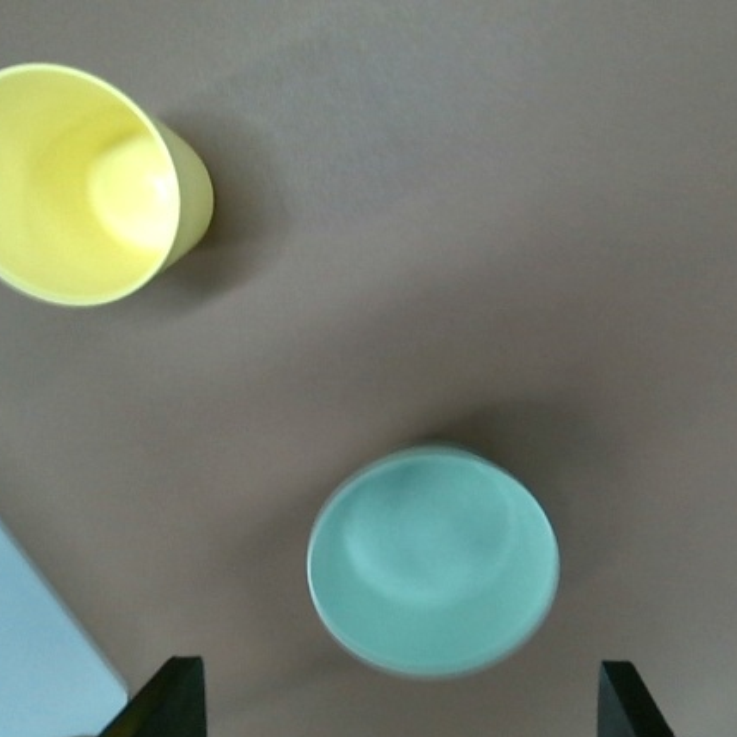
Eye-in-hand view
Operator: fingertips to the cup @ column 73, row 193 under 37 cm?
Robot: Yes
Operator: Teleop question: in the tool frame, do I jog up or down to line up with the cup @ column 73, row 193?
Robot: Up
